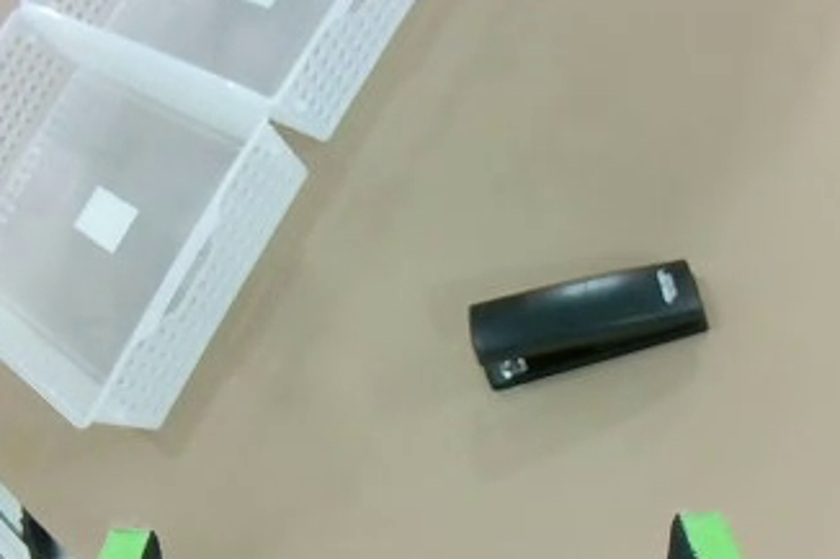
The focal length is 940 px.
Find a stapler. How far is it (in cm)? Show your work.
Position in the image: (588, 323)
Edge pixels: (474, 351), (697, 288)
Apparent span = sqrt((697 - 474)^2 + (351 - 288)^2) = 232 px
Physical span: about 11.4 cm
Depth = focal length * physical span / apparent span = 940 * 11.4 / 232 = 46.2 cm
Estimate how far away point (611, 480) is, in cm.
46.0
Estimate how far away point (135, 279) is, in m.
0.621
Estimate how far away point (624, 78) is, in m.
0.527
